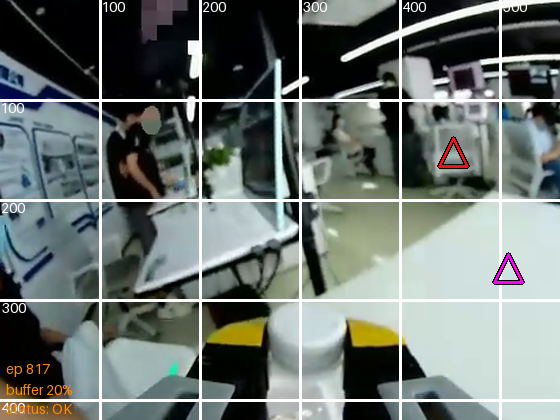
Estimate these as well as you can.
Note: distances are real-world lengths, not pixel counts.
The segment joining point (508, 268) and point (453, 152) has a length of 2425 mm.
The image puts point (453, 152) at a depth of 2146 mm.
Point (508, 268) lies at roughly 308 mm from the camera.
